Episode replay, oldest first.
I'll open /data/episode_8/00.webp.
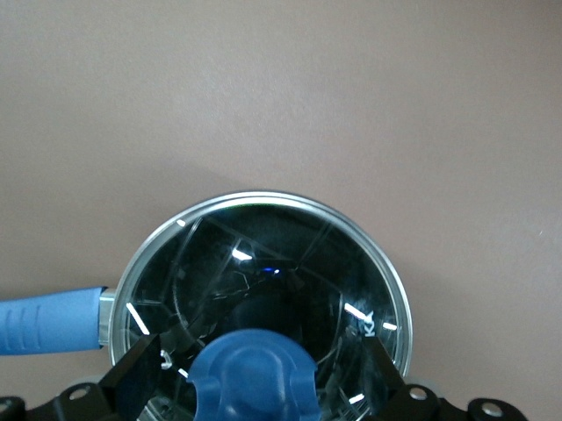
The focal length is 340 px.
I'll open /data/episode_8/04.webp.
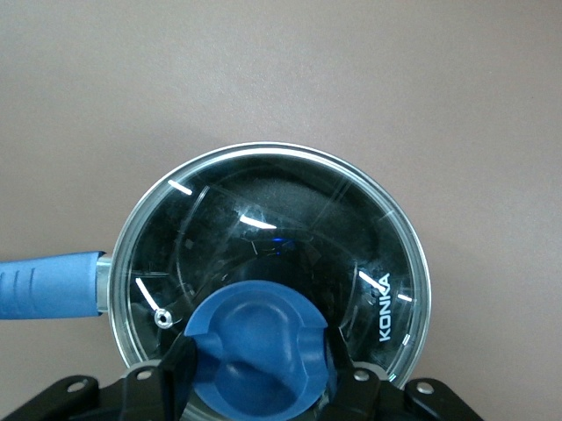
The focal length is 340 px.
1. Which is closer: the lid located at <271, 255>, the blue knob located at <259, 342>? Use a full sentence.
Of the lid located at <271, 255> and the blue knob located at <259, 342>, the lower depth value goes to the blue knob.
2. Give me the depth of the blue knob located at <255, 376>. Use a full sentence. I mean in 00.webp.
The camera is separated from the blue knob located at <255, 376> by 141 mm.
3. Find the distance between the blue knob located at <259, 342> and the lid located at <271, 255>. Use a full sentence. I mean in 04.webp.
The real-world distance between the blue knob located at <259, 342> and the lid located at <271, 255> is approximately 54 mm.
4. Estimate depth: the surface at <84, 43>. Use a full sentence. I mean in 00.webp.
Measured from the camera, the surface at <84, 43> is 259 mm away.
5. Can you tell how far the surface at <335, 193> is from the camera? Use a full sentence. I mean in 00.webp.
From the lens, the surface at <335, 193> is about 274 mm away.
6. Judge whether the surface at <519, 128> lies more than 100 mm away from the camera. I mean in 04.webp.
yes
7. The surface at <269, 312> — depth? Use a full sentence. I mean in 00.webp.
The distance between the lens and the surface at <269, 312> is 184 mm.
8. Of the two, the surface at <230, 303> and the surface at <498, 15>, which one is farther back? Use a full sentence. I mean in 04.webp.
Between the surface at <230, 303> and the surface at <498, 15>, the greater distance from the camera belongs to the surface at <498, 15>.
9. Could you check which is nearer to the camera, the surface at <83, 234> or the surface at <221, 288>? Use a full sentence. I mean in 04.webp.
Of the surface at <83, 234> and the surface at <221, 288>, the one in front from the camera's view is the surface at <221, 288>.
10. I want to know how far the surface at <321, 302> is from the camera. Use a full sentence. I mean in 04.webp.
Measured from the camera, the surface at <321, 302> is 177 mm away.
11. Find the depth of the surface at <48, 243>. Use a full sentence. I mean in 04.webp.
The range from the camera to the surface at <48, 243> is 269 mm.
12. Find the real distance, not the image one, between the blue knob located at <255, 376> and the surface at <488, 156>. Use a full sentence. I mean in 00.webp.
The surface at <488, 156> lies at a distance from the blue knob located at <255, 376> of about 248 mm.
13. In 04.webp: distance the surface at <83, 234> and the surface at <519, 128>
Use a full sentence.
The segment joining the surface at <83, 234> and the surface at <519, 128> has a length of 345 mm.
